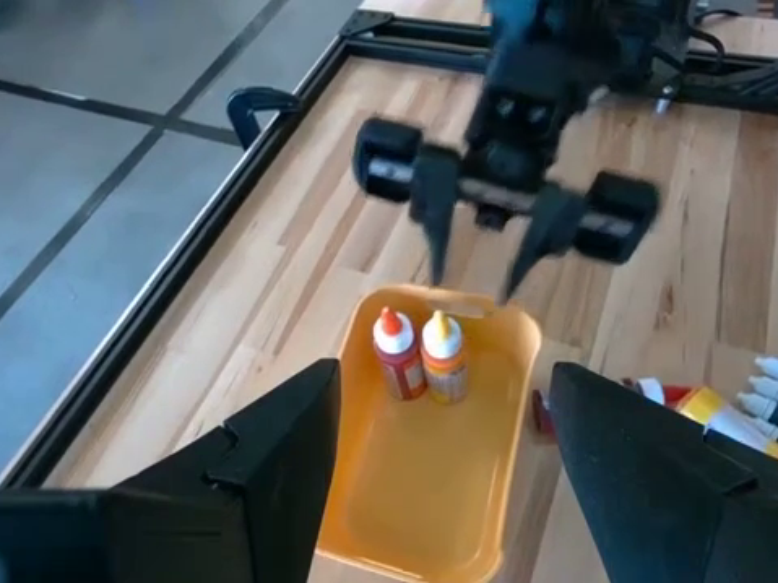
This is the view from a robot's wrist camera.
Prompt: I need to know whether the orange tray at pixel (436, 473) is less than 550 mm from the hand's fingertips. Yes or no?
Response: Yes.

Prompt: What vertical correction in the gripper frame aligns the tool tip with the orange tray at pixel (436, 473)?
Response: Down: 220 mm.

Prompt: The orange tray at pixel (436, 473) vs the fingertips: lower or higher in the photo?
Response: Lower.

